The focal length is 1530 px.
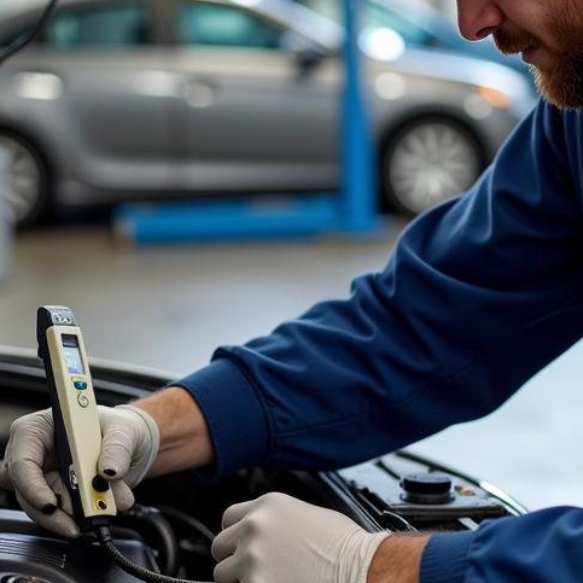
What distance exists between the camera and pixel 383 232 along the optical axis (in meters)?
7.77

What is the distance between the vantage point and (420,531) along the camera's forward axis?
54.9 inches

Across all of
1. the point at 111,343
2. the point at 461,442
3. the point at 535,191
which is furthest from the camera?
the point at 111,343

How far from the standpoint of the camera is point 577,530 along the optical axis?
3.53ft

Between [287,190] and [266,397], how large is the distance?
628cm

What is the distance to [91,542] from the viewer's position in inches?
56.8

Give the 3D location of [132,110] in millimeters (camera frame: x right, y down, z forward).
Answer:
(-784, -891, 7499)

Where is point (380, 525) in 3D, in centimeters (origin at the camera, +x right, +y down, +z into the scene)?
(9, 23, 148)

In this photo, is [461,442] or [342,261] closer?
[461,442]

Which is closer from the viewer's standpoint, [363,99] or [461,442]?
[461,442]

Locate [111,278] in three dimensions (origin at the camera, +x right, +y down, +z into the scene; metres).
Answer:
(-0.79, -0.06, 6.70)

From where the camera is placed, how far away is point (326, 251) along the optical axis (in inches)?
289

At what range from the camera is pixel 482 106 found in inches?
300

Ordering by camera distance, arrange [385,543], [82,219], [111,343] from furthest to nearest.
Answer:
[82,219] > [111,343] > [385,543]

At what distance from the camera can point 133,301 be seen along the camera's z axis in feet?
20.0

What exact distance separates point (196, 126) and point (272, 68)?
0.48m

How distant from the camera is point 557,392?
495cm

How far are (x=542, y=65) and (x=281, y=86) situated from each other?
6312mm

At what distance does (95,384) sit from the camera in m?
1.87

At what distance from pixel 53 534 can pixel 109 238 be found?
6593 mm

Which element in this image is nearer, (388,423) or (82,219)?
(388,423)

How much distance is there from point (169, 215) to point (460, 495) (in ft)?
20.6

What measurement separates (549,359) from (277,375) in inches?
13.0
